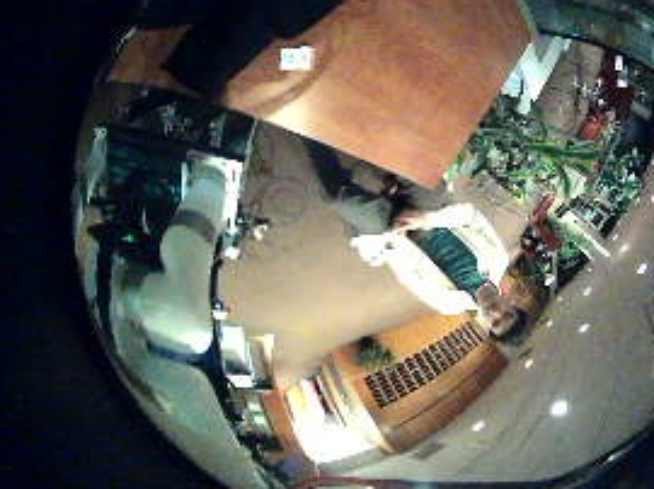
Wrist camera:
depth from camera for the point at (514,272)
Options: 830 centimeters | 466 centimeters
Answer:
466 centimeters
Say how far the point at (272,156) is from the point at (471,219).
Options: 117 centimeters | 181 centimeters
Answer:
117 centimeters
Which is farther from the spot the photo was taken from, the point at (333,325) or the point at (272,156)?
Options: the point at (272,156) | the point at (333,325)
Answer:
the point at (333,325)
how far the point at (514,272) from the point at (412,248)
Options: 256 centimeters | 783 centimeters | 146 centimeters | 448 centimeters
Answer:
783 centimeters
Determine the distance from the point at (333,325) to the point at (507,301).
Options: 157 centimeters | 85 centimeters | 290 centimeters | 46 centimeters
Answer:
290 centimeters
